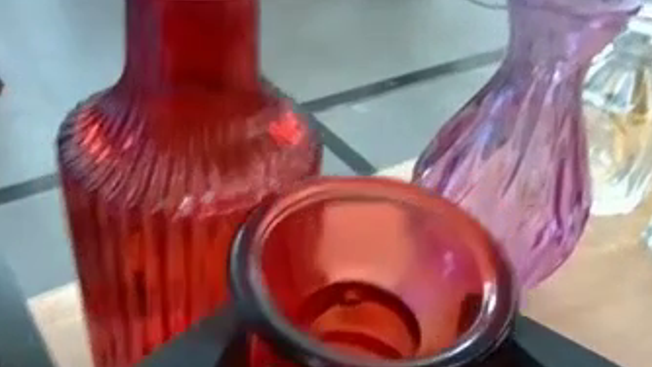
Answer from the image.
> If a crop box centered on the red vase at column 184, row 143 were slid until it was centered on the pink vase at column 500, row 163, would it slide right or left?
Right.
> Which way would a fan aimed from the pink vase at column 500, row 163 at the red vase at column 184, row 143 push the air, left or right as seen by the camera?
Left.
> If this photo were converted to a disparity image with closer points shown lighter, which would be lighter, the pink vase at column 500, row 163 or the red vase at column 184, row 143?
The red vase.
